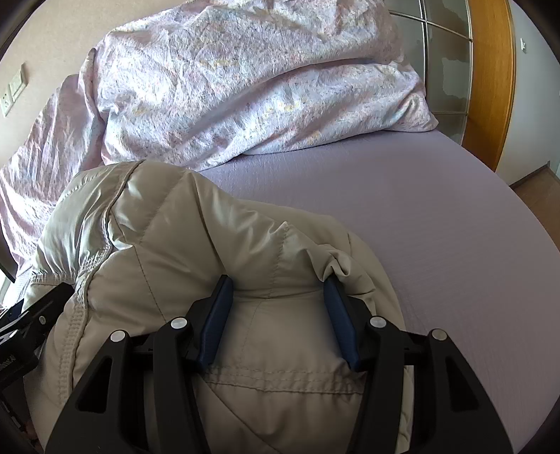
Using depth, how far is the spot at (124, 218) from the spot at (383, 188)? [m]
0.242 m.
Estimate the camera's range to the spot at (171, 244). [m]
0.105 m.
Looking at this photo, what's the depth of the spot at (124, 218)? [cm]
10.2 cm.
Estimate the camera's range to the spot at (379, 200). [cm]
21.2 cm.
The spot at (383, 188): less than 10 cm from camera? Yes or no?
No.
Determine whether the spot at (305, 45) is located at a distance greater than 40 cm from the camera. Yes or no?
No.
